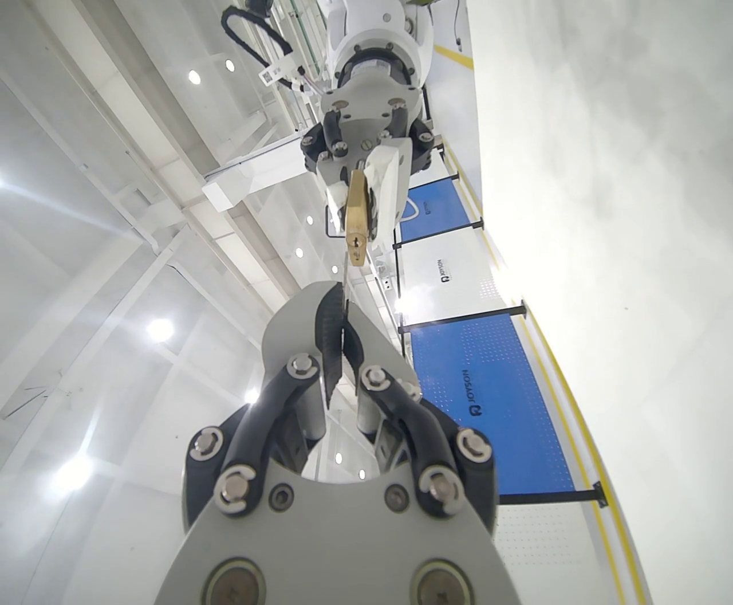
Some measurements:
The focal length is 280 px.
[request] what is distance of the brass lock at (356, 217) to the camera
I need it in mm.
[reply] 145
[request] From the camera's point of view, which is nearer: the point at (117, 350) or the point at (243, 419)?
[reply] point at (243, 419)
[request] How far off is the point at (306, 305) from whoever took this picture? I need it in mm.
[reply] 111
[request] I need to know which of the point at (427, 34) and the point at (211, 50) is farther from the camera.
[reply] point at (211, 50)
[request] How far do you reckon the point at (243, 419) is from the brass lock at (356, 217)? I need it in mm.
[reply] 110
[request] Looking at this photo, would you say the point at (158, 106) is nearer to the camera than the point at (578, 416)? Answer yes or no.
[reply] No.
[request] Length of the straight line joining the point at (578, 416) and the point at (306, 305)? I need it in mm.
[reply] 2291
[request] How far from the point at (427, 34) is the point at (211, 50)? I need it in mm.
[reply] 5266
